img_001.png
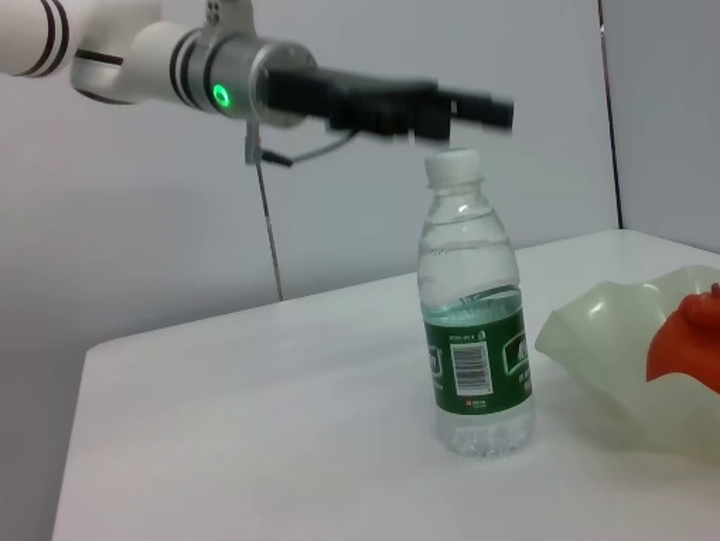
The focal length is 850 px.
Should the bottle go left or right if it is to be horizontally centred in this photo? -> left
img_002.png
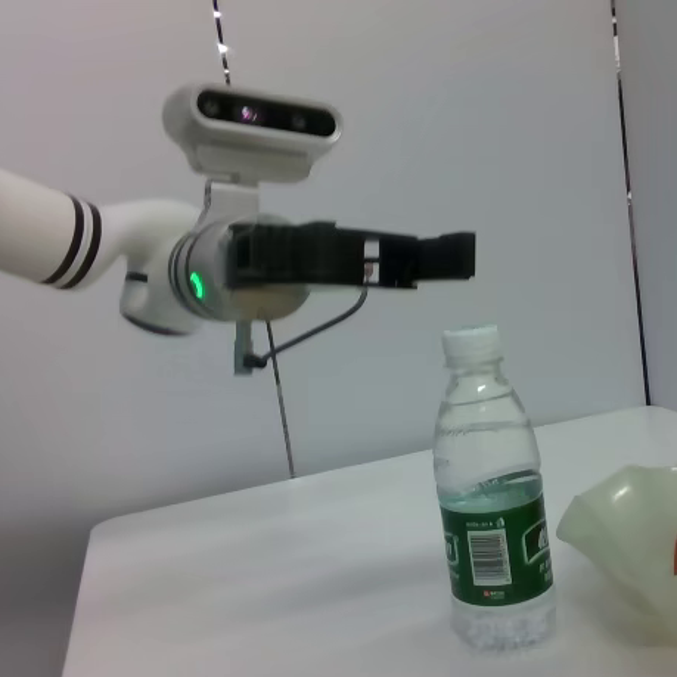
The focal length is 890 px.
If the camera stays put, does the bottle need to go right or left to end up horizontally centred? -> left
